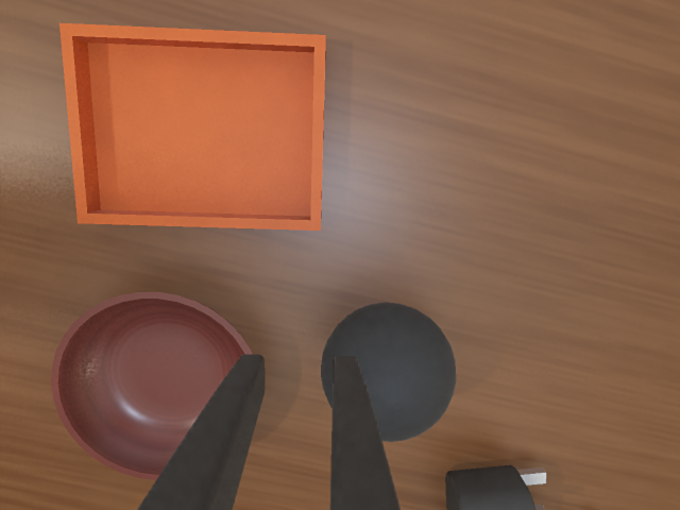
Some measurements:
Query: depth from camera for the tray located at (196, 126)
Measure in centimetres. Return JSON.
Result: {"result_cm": 19.8}
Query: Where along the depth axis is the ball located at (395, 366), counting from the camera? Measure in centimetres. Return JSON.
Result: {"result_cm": 17.1}
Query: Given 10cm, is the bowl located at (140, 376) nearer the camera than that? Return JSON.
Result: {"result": false}
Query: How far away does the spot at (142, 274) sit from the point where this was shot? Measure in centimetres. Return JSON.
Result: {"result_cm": 21.5}
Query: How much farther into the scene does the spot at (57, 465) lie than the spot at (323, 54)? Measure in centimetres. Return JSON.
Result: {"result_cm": 5.4}
